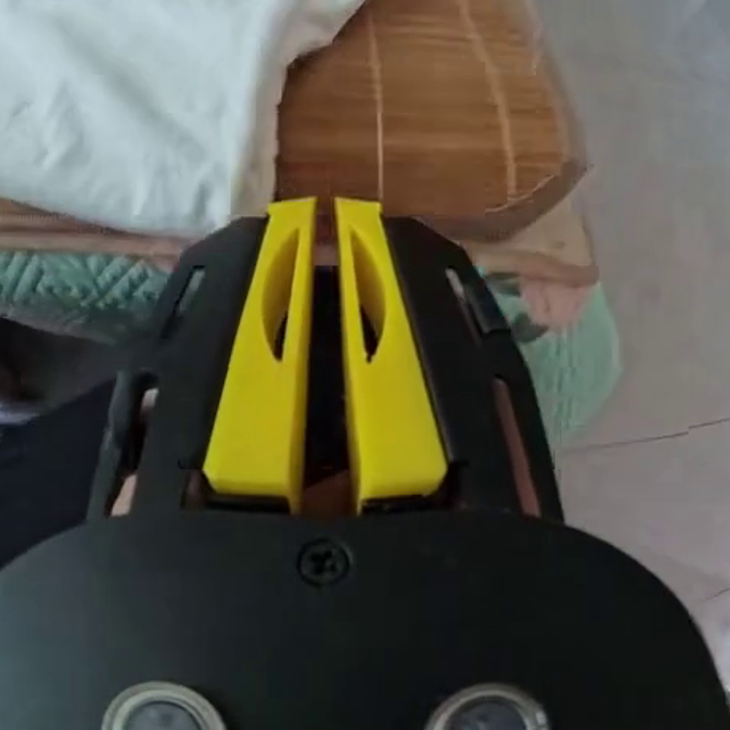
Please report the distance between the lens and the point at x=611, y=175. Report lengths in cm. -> About 87 cm from the camera.
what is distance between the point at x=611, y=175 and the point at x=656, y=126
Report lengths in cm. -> The distance is about 24 cm.
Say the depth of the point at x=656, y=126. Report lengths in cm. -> That's 88 cm.
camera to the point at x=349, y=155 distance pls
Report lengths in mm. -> Estimated at 198 mm.
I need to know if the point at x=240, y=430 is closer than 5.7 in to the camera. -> Yep
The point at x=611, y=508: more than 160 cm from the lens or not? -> Nope
